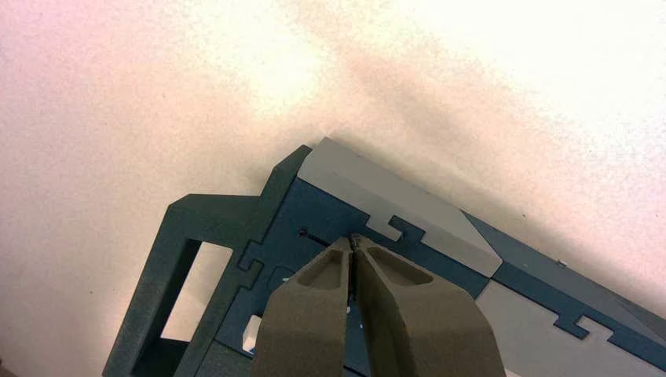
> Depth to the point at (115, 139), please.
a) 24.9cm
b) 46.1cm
a) 24.9cm
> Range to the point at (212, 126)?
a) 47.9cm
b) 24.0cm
b) 24.0cm
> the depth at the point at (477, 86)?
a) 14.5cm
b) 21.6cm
b) 21.6cm
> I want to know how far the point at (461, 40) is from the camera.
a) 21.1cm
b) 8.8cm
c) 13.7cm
a) 21.1cm
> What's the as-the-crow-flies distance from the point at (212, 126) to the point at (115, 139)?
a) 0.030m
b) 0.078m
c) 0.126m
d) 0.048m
b) 0.078m
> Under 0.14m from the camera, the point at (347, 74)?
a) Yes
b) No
b) No
